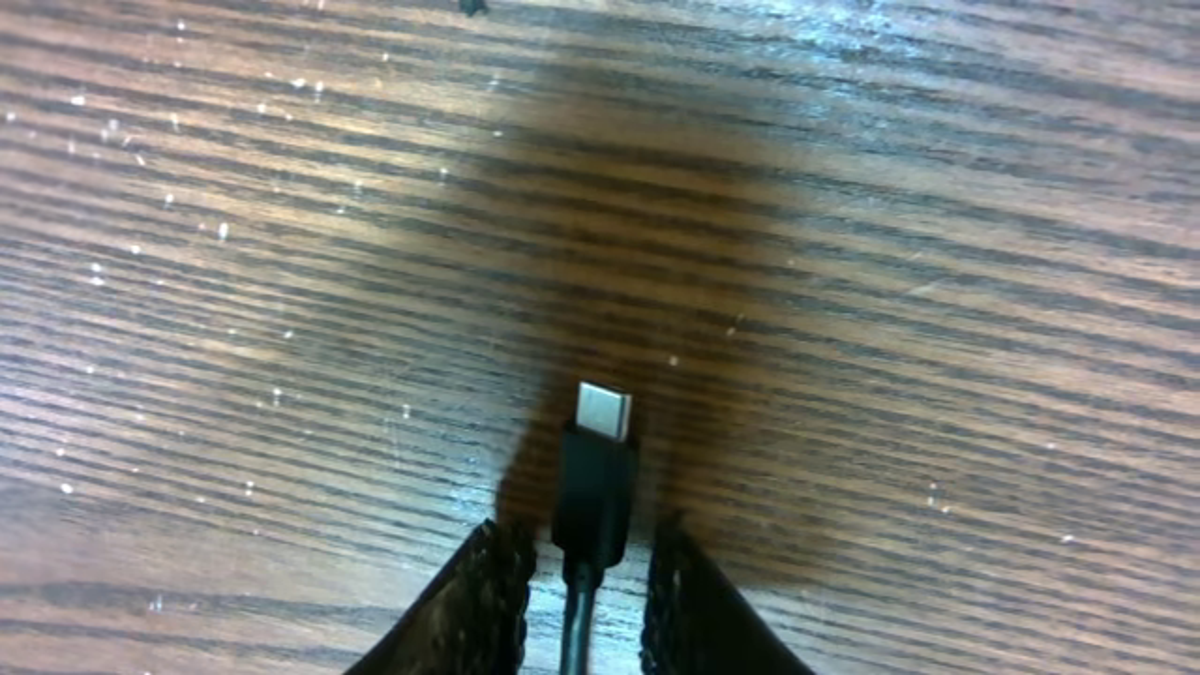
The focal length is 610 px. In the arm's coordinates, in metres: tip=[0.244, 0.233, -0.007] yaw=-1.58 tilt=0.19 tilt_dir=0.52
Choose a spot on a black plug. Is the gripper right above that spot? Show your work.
Black plug: at (597, 475)
Going straight down, the gripper lands at: (593, 558)
Gap right in the image ≈ 0.001 m
Gap up in the image ≈ 0.015 m
Image right, in the arm's axes = (cos(yaw), sin(yaw)) = (cos(-1.58), sin(-1.58)) = (-0.009, -1.000)
Image up, in the arm's axes = (-sin(yaw), cos(yaw)) = (1.000, -0.009)
Move = gap right × image right + gap up × image up = 0.001 × (-0.009, -1.000) + 0.015 × (1.000, -0.009) = (0.015, -0.001) m
Goal = tip + move = (0.244, 0.233) + (0.015, -0.001) = (0.259, 0.232) m
Distance to move = √(0.015² + (-0.001)²) = 0.015 m
Lined up (within 0.02 m)? 0.015 < 0.02, so yes
